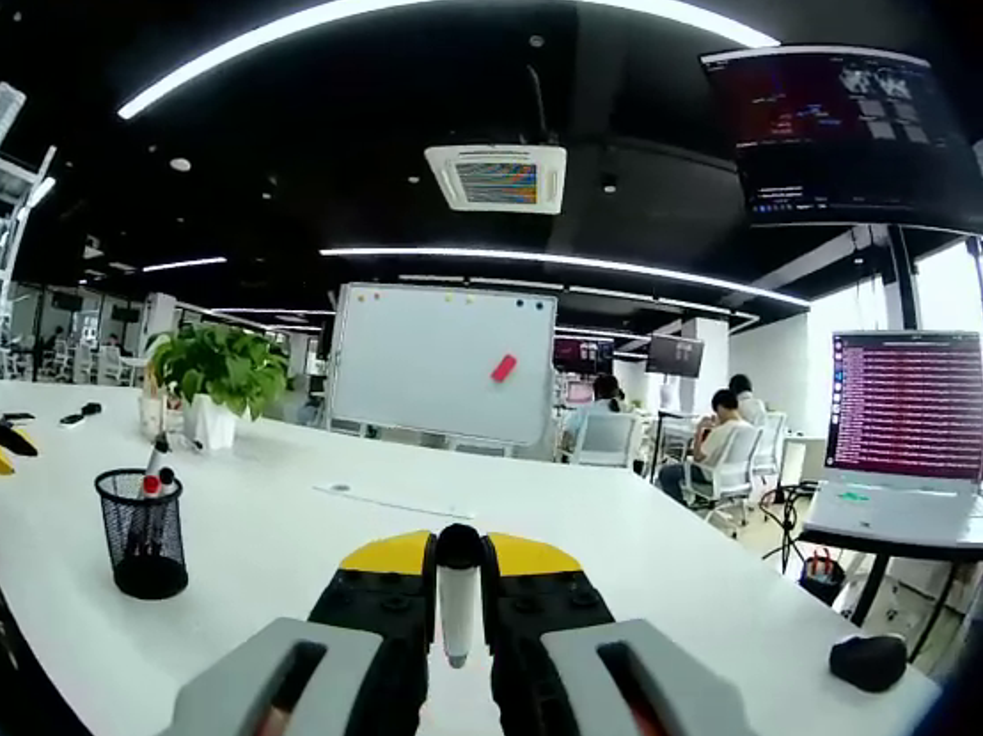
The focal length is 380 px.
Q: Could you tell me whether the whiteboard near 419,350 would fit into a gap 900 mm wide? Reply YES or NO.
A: YES
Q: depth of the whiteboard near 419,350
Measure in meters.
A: Approximately 1.51 m.
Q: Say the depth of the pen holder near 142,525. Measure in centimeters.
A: Somewhere near 20 cm.
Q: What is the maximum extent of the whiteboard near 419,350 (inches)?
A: Roughly 37 in.
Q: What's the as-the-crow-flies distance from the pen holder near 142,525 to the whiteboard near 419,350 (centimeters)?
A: Around 133 cm.
